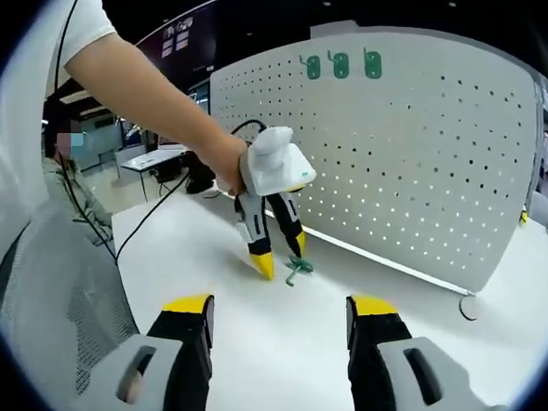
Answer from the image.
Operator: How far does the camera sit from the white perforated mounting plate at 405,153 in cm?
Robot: 22 centimeters
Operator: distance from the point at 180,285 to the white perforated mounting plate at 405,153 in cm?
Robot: 38 centimeters
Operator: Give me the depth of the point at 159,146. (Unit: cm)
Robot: 90 centimeters
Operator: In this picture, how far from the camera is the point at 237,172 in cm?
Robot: 25 centimeters
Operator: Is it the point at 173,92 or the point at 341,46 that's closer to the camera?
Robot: The point at 173,92
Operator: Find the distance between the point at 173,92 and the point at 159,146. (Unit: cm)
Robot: 89 centimeters
